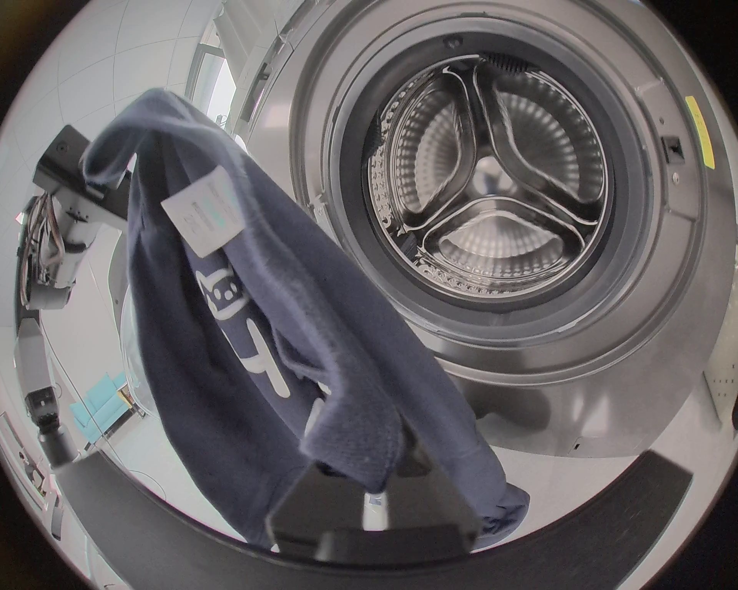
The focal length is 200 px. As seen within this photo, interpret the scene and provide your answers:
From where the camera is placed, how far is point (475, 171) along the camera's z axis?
336 mm

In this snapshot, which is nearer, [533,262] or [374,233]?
[374,233]

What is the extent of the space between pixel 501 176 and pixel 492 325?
0.31 m

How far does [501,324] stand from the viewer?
0.656 ft

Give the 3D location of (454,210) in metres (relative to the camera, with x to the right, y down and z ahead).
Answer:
(0.194, -0.194, 0.417)

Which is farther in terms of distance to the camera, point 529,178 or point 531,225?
point 531,225

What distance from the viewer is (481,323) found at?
219 millimetres

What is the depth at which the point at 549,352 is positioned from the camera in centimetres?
16.5

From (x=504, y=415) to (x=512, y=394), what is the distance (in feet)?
0.20

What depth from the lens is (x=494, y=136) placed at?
0.27 m

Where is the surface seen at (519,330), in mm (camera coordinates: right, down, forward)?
(157, 38, 178)

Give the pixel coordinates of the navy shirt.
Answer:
[255, 307]

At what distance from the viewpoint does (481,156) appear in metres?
0.31

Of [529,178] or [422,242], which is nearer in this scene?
[529,178]

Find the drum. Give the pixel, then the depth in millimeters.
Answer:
[492, 185], 335 millimeters

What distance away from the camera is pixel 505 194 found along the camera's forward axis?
331mm

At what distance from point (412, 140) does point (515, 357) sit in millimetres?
482

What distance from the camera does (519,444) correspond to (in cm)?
25.4

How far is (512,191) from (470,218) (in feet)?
0.37
